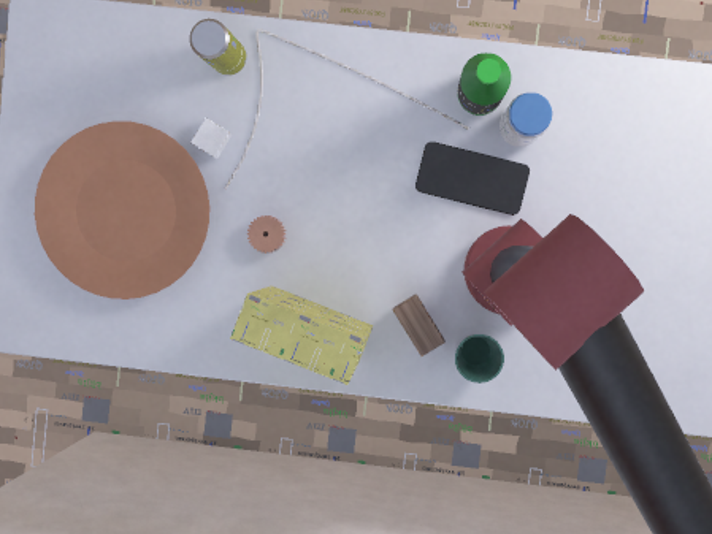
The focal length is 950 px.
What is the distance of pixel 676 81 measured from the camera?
1365 mm

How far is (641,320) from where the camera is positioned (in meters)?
1.378

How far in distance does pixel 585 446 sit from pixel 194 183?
3.473 feet

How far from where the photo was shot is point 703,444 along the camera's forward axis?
197.5cm

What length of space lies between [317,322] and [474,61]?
396 mm

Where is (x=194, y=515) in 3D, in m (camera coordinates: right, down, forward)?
(-0.264, 0.407, 1.557)

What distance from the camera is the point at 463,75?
1256mm

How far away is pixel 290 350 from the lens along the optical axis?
1.210m

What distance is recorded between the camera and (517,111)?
124.6cm

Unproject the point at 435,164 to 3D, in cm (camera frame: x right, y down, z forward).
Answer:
(11.5, -14.9, 138.4)

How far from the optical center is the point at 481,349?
1.391 metres

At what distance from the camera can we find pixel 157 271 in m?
1.411

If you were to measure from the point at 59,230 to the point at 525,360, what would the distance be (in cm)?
71.2

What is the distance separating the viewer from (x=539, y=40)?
1.974m

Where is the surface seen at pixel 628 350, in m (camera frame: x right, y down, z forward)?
(0.250, 0.077, 0.865)
